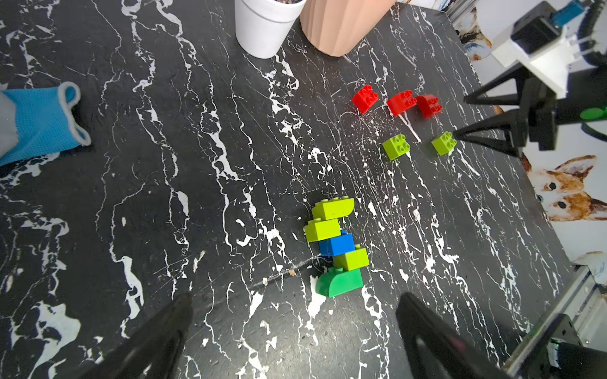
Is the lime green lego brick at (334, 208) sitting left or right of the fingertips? right
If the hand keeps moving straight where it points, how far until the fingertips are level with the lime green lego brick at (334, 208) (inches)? about 6.1 inches
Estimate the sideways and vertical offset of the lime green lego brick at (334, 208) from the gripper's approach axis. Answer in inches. right 1.8 inches / down 2.0 inches
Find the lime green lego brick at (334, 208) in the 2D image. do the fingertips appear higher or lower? lower
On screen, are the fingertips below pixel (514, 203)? yes
